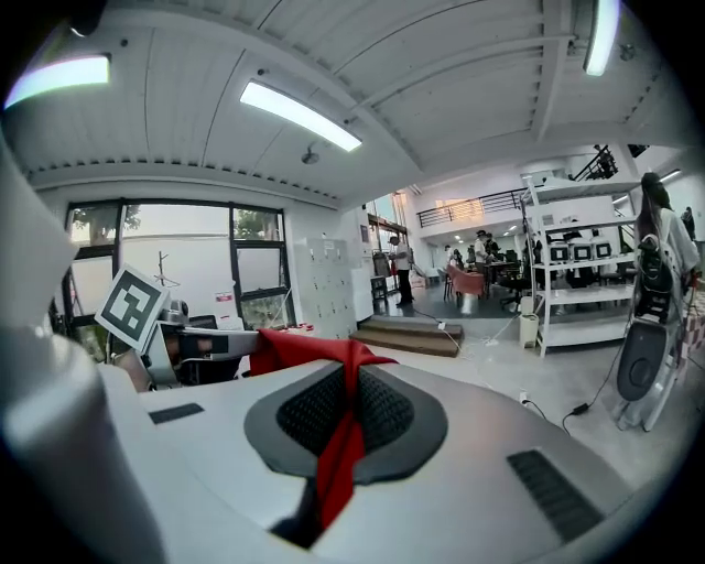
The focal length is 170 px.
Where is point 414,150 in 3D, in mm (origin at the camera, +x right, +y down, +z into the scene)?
(832, -1892, 1961)

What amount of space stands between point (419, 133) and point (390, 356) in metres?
2.964

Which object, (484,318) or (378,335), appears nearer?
(484,318)

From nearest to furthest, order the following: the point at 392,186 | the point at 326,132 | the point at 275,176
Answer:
the point at 326,132
the point at 275,176
the point at 392,186

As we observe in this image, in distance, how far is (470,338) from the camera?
2.074 metres

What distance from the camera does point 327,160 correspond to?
2.049 meters

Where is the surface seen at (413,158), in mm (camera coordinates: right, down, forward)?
(818, -1786, 2012)

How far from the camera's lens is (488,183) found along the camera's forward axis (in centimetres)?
321.0

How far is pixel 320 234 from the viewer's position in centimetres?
309.9

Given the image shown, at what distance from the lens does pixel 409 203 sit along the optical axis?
4.673 metres

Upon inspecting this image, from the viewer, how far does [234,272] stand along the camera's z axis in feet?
6.983

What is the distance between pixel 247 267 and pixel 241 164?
150.1 centimetres

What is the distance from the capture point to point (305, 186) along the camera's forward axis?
8.734ft

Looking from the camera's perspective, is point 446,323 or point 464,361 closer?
point 464,361

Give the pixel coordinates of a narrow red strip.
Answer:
[337,464]

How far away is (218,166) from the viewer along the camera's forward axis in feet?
5.163

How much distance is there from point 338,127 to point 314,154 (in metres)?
0.429

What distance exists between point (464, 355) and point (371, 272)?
295.0 cm
